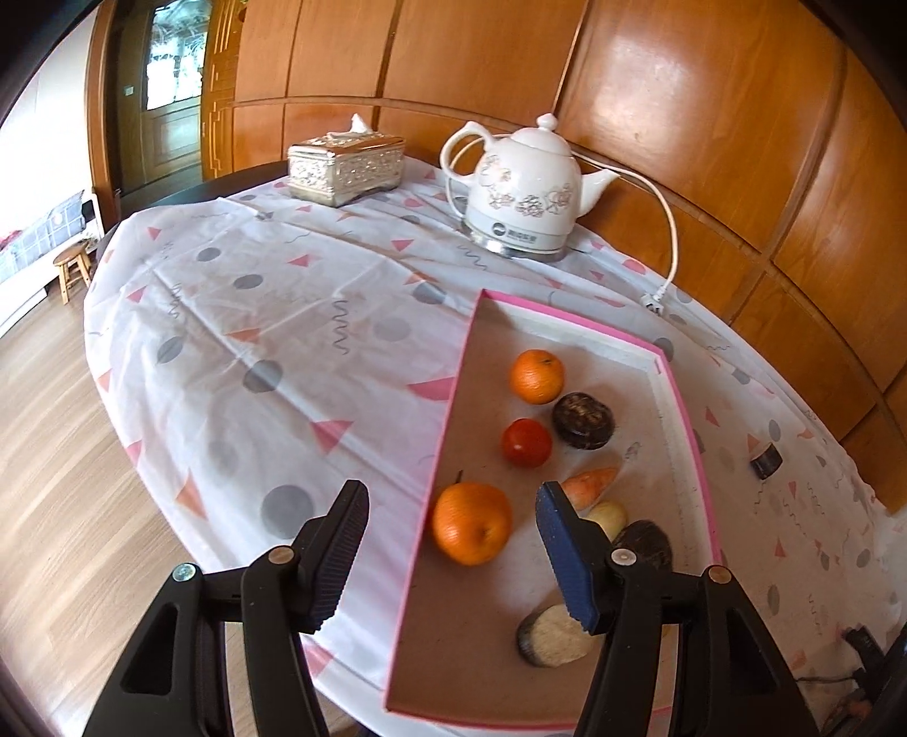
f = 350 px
If someone wrongly assumed the white kettle and the carrot were equally far from the camera, would they underestimate or overestimate how big the carrot is compared with the white kettle? -> Overestimate.
Which statement about distance from the camera is false: the dark round fruit located at (582, 420) is nearer or the white kettle is nearer? -> The white kettle is nearer.
Is this statement true or false: the tissue box located at (346, 168) is smaller than the dark round fruit located at (582, 420) in real life? -> False.
